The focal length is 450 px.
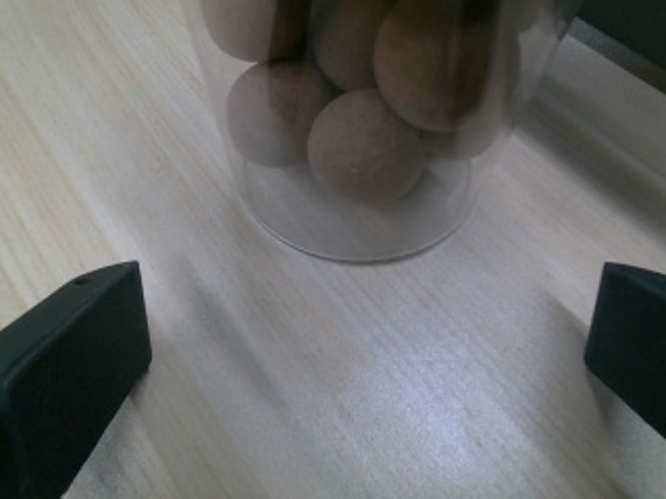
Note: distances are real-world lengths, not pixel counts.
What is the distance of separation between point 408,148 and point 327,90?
0.072 ft

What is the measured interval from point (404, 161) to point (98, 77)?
0.447ft

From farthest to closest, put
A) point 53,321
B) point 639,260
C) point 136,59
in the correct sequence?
1. point 136,59
2. point 639,260
3. point 53,321

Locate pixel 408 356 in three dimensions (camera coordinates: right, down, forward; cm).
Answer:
(2.1, 3.0, 12.7)

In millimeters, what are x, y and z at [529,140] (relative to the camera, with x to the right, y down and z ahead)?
(70, -39, 161)

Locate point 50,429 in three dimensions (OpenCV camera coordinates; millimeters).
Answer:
(-41, 26, 65)

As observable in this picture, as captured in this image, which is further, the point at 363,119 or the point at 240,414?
the point at 240,414

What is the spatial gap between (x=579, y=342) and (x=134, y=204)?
14.2cm

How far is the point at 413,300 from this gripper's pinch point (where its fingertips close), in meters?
0.028

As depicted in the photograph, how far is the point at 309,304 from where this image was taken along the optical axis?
0.133 metres

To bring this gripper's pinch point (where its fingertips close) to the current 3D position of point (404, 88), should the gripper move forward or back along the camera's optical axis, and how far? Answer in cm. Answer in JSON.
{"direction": "back", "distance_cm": 2.9}

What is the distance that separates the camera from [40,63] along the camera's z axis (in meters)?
0.174

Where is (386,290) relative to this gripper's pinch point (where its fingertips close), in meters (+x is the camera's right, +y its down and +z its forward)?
(0.009, 0.006, 0.023)

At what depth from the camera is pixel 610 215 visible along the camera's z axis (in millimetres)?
147

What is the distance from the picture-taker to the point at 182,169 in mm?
153

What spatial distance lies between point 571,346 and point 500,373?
22 millimetres

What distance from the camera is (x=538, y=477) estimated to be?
0.372ft

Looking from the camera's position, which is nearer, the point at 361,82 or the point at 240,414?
the point at 361,82

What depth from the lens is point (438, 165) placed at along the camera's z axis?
0.104 metres

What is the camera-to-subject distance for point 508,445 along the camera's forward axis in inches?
4.59

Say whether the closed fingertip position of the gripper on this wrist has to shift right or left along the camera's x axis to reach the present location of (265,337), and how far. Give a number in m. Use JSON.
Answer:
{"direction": "left", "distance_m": 0.026}

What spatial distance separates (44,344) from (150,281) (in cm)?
7.3

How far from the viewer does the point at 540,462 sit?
0.377 ft

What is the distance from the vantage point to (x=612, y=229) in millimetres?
145

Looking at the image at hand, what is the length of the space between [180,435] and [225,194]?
7.4 centimetres

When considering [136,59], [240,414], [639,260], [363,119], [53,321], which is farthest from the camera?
[136,59]

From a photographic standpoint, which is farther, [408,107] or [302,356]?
[302,356]
